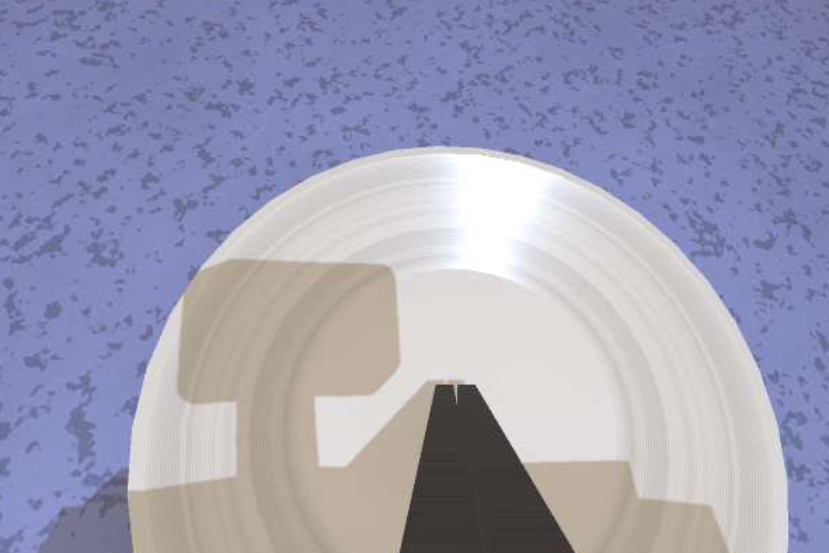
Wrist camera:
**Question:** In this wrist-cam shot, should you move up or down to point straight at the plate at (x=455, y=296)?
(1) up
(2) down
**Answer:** 1

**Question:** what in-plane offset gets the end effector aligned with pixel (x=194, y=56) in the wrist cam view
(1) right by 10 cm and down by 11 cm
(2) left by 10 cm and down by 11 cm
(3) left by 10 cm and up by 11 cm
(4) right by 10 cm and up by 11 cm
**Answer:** 3

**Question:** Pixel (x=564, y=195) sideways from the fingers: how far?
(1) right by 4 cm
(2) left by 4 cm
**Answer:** 1

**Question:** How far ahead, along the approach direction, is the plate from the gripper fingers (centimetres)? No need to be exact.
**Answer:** 3 cm

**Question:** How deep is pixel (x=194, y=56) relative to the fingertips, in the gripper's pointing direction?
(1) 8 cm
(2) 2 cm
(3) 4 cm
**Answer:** 1

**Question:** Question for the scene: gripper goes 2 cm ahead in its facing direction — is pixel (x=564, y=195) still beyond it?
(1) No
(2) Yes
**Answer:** 2

